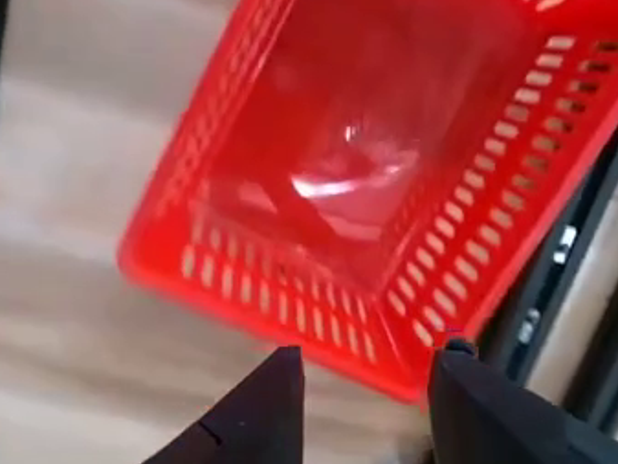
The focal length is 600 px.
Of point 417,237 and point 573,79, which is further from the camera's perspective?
point 417,237

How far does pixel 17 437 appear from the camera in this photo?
0.818 ft

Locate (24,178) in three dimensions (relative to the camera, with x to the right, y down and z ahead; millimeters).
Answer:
(-105, -19, 222)

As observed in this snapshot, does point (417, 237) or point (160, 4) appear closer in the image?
point (160, 4)

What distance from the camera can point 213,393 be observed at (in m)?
0.257

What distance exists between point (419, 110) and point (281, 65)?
5.6cm

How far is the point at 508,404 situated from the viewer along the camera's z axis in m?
0.078

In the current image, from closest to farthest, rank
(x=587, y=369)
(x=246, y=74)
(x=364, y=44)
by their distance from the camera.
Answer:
(x=246, y=74) → (x=364, y=44) → (x=587, y=369)

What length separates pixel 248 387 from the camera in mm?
83

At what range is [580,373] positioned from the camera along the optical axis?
10.70 inches

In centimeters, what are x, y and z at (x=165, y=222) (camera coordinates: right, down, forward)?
(-4.7, -0.3, 19.8)

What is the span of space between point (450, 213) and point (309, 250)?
2.28 inches

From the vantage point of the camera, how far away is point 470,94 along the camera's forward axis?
233 mm

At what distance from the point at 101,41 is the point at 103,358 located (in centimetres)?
12.5

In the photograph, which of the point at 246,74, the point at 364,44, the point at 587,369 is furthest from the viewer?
the point at 587,369

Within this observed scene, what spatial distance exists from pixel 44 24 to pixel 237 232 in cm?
9.8

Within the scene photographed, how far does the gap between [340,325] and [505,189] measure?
7.6cm

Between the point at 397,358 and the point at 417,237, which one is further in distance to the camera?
the point at 417,237

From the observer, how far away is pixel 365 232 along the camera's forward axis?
0.800ft

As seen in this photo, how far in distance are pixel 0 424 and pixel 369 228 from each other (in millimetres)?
176

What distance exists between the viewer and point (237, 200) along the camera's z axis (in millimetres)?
232

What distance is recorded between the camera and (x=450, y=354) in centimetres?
10.0

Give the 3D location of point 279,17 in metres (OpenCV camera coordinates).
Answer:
(-0.010, -0.072, 0.204)
